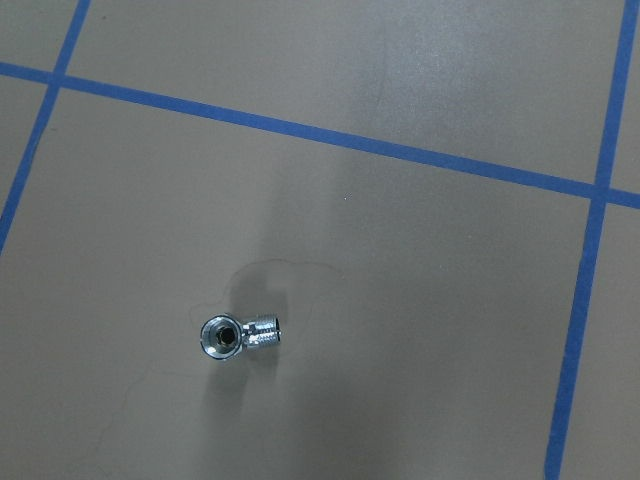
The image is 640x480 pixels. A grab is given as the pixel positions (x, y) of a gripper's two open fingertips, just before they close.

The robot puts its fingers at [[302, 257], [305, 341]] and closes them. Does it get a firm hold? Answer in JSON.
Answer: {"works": false, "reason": "misses"}

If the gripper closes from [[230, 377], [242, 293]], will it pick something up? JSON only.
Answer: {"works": true}

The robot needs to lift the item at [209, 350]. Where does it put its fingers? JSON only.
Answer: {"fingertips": [[246, 296], [247, 373]]}

